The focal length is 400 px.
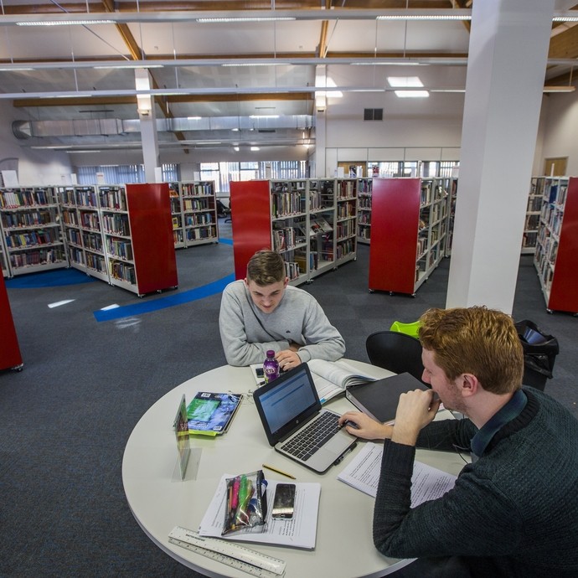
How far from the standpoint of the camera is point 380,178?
19.5 feet

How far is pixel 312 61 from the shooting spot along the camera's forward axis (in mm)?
7109

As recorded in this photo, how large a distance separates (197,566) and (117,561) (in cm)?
119

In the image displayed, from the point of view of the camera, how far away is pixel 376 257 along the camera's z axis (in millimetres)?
6285

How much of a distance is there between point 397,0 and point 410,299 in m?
7.22

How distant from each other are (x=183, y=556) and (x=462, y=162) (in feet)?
13.2

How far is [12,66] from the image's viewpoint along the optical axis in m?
7.61

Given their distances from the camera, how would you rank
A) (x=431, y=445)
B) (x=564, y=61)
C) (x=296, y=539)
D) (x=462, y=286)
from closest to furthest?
(x=296, y=539), (x=431, y=445), (x=462, y=286), (x=564, y=61)

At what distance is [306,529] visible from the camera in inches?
45.2

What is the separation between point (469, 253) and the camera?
3814 millimetres

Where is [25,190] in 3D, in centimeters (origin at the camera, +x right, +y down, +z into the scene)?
(-523, -195, 787)

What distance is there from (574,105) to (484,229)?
9930 millimetres

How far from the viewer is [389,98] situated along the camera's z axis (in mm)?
12125

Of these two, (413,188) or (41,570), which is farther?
(413,188)

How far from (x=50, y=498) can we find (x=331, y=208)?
21.2 feet

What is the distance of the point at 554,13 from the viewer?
17.5 feet

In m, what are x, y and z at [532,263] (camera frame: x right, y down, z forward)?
(5.12, -0.54, 8.34)

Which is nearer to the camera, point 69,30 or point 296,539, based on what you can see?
point 296,539

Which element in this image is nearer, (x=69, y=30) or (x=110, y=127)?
(x=69, y=30)

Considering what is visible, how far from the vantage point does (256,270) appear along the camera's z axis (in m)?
2.12

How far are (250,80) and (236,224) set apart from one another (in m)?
8.59

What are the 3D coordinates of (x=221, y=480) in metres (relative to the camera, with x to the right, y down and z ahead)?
(-0.23, 0.65, 1.34)

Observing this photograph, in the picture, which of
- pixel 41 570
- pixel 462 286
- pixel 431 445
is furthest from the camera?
pixel 462 286
